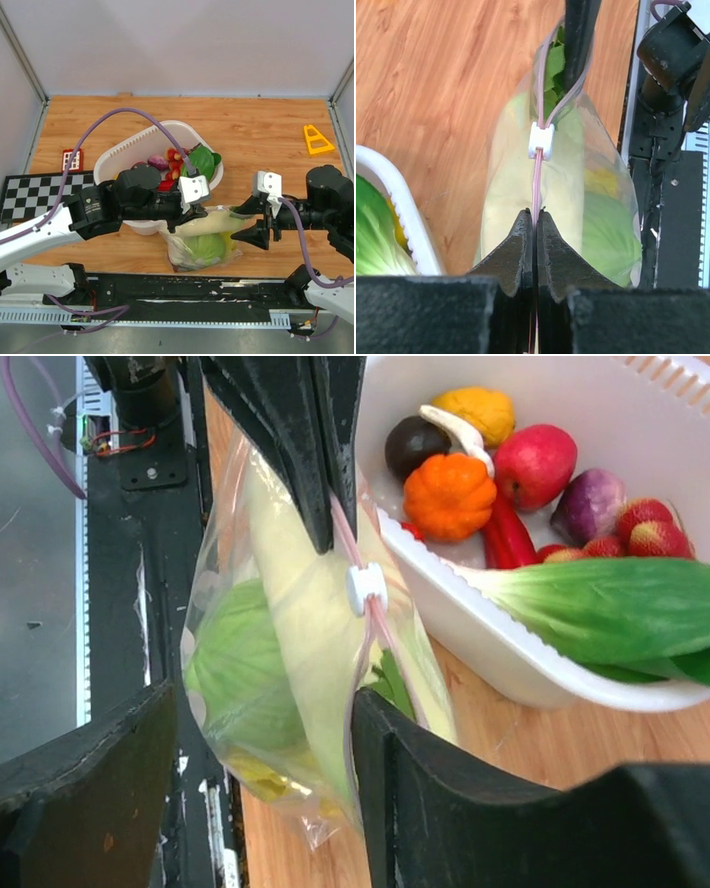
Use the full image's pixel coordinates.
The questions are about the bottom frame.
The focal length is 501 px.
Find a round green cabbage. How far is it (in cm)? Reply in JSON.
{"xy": [242, 665], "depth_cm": 25.2}
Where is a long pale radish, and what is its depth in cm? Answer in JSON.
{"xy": [306, 624], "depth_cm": 18.8}
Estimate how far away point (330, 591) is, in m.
0.179
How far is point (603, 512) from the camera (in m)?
0.439
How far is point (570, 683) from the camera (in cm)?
30.2
